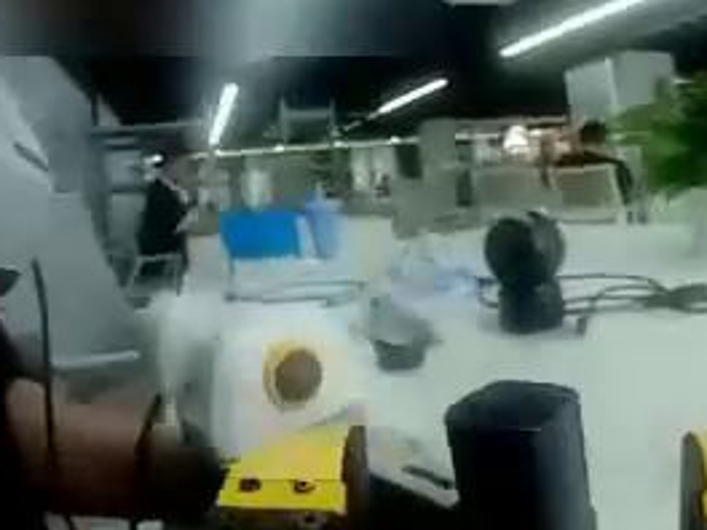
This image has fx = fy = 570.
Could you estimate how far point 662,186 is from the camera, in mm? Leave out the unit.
811
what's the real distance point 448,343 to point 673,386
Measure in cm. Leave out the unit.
28
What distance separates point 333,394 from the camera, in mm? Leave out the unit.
234
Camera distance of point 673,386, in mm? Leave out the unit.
392
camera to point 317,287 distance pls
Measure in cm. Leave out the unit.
112
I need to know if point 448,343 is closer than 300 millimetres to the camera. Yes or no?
No.
